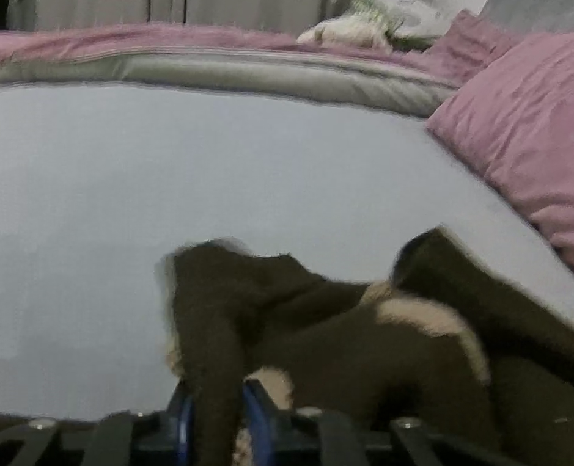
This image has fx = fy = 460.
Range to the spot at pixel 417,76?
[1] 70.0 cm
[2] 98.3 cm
2
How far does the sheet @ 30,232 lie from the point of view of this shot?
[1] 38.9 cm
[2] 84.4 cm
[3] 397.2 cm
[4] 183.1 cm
1
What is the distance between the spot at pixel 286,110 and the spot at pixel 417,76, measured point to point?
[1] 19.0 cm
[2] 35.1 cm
2
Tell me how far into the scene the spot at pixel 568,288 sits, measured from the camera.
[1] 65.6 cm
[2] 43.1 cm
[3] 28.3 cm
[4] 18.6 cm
2
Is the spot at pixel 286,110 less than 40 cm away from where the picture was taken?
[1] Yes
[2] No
2
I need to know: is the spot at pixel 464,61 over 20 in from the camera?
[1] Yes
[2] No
1
